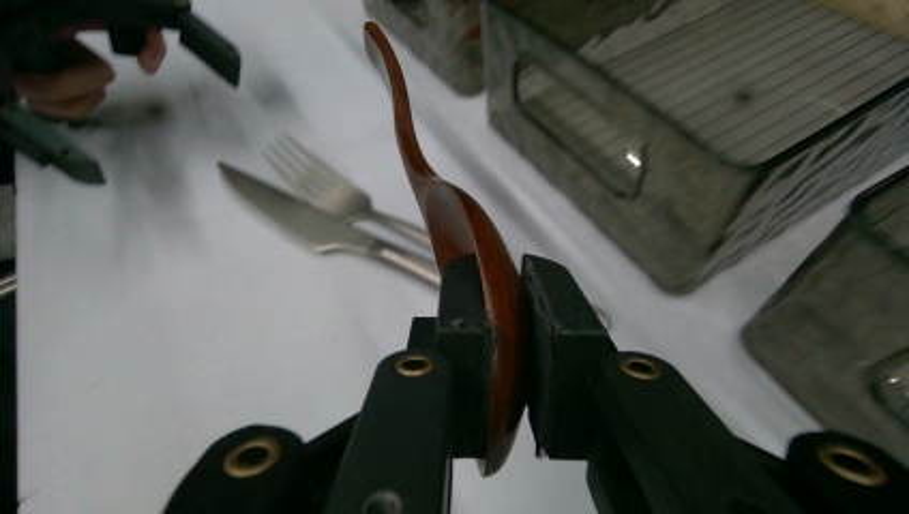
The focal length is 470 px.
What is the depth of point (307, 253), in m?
0.233
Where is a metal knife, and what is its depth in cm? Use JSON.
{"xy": [320, 230], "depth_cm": 23.5}
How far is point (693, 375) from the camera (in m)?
0.177
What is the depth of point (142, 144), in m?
0.302
